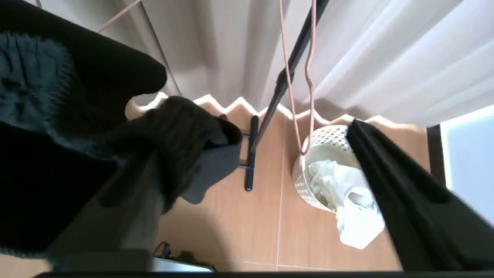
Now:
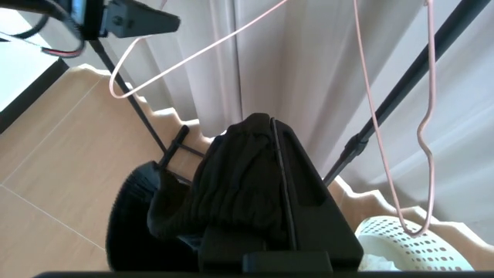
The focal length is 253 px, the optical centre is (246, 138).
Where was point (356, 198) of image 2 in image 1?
[296, 118]
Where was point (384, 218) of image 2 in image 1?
[322, 129]
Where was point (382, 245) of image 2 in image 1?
[326, 151]
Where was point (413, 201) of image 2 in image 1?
[342, 110]
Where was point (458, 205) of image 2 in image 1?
[374, 101]
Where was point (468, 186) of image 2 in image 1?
[378, 83]
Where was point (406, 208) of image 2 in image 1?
[337, 118]
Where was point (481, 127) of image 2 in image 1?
[378, 33]
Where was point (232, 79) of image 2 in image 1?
[149, 40]
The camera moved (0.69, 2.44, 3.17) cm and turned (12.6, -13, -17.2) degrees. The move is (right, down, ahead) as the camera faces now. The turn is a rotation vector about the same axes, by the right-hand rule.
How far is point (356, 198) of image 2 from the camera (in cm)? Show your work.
Match in image 1: (296, 118)
Lens distortion: small
With the camera's turn undone = (296, 118) rotated by (-12.6, 13, 17.2) degrees = (355, 200)
Parallax in y = 200 - 198 = 2 px, too small to triangulate
Depth: about 126.8 cm
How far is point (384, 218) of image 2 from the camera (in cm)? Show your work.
Match in image 1: (322, 129)
Lens distortion: small
With the camera's turn undone = (322, 129) rotated by (-12.6, 13, 17.2) degrees = (383, 222)
Parallax in y = 222 - 218 = 4 px, too small to triangulate
Depth: about 91.3 cm
